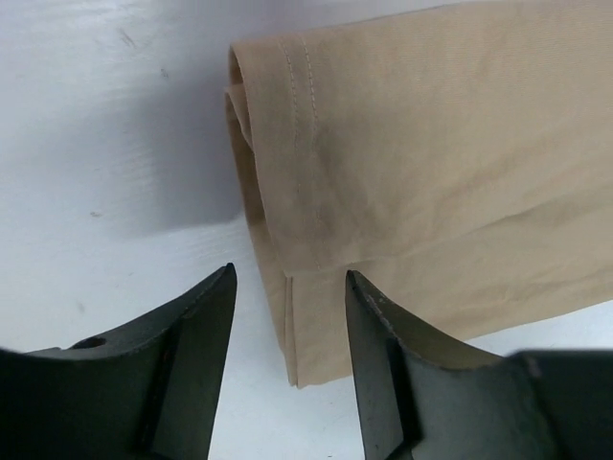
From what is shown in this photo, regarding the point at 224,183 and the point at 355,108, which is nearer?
the point at 355,108

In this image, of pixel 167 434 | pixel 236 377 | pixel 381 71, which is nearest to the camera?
pixel 167 434

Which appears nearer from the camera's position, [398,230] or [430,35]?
[430,35]

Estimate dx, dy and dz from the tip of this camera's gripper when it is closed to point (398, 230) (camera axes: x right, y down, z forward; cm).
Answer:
(4.8, -1.9, 1.7)

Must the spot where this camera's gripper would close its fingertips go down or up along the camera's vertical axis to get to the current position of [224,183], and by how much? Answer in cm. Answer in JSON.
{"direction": "up", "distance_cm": 3.9}

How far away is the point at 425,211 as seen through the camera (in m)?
0.17

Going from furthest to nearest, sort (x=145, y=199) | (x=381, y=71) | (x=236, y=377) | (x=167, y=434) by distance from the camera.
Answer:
1. (x=236, y=377)
2. (x=145, y=199)
3. (x=381, y=71)
4. (x=167, y=434)

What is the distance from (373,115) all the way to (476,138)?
1.92 inches

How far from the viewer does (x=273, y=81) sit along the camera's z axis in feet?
0.40

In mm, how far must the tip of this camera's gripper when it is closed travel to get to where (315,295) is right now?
53

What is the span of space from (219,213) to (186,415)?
0.10 m

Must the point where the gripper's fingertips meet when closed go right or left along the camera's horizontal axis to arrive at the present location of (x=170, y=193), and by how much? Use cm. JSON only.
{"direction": "left", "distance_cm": 5.2}

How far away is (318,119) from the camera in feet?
0.44

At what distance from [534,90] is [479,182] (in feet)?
0.14

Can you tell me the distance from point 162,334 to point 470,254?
0.19 m

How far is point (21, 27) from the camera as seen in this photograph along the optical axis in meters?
0.12

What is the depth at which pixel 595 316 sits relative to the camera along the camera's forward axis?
11.45 inches

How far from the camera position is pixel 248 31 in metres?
0.13

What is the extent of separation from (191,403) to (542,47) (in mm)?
174

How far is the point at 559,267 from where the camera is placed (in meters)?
0.25

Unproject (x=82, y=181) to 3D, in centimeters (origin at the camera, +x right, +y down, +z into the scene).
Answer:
(-8.9, -2.0, 14.9)

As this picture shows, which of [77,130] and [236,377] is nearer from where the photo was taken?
[77,130]

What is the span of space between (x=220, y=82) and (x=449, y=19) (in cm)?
8.7

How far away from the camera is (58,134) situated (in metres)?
0.14

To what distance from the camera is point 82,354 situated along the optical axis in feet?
0.21

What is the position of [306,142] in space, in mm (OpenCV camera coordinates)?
(0, -33, 139)

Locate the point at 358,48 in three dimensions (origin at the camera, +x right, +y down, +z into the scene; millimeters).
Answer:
(19, -64, 129)
